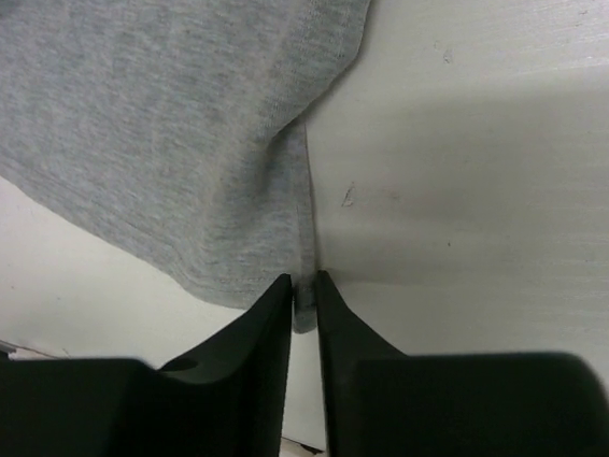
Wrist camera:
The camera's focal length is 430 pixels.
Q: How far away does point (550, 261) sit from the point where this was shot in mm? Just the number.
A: 109
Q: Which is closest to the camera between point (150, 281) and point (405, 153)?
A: point (405, 153)
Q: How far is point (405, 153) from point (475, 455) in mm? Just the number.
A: 99
